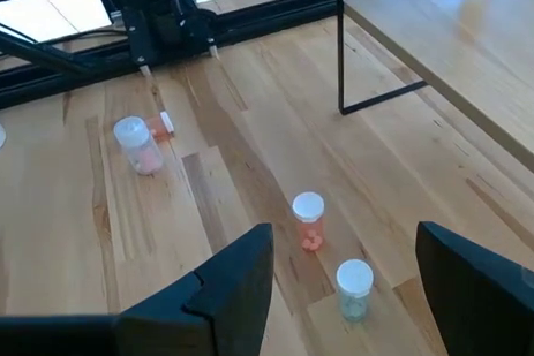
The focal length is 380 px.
The cap @ <132, 133> and the pink bottle @ <309, 201> are 215 millimeters apart.
The breadth of the cap @ <132, 133> is about 33 millimeters.
In camera coordinates, the pink bottle @ <309, 201> has a depth of 316 millimeters.
